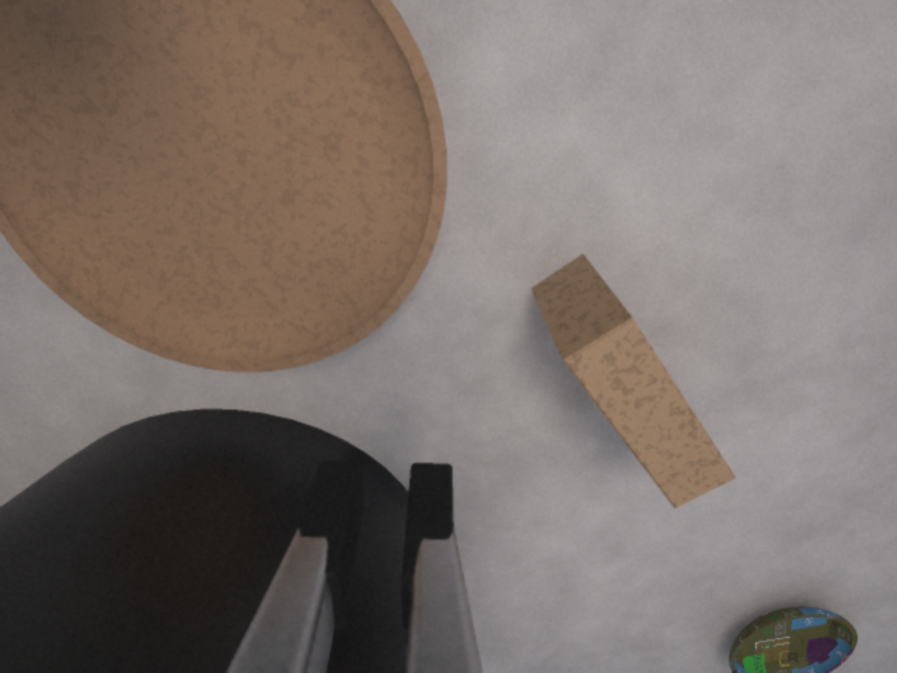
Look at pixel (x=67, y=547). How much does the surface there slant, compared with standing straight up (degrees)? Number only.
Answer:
6
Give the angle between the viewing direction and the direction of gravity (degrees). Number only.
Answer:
28
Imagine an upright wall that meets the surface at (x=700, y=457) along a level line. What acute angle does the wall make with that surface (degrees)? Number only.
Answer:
90
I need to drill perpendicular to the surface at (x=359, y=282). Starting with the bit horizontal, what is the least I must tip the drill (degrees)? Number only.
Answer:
68
